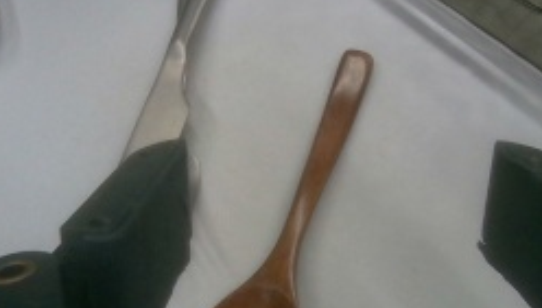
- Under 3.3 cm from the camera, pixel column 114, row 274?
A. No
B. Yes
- A. No
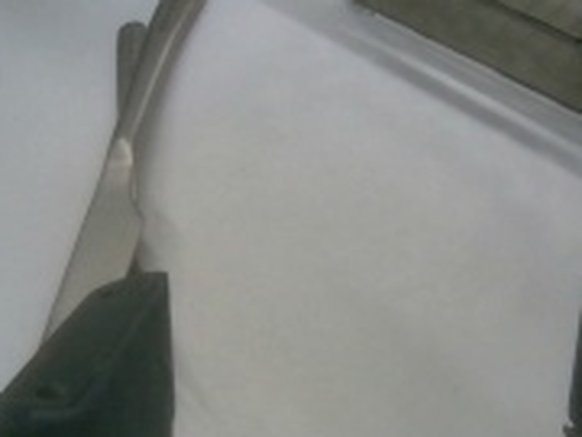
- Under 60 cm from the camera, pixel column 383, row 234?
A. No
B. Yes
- B. Yes
